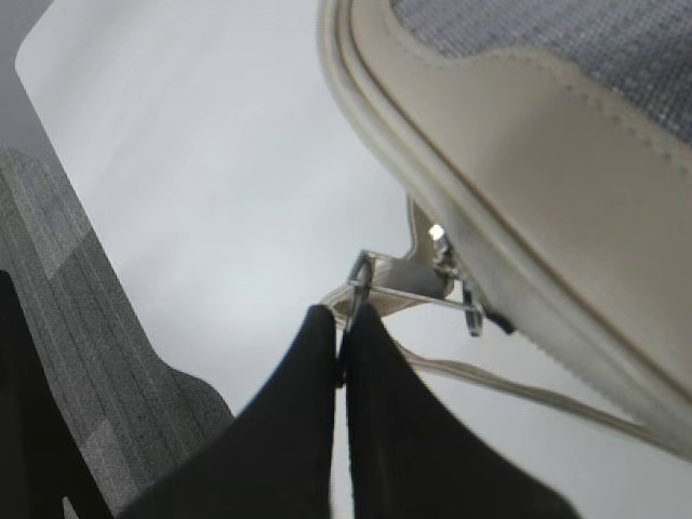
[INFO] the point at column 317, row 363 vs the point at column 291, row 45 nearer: the point at column 317, row 363
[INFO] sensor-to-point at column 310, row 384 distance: 8.5 cm
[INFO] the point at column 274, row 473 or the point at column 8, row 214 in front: the point at column 274, row 473
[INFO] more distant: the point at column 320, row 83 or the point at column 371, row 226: the point at column 320, row 83
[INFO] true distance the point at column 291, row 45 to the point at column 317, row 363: 22.0 cm
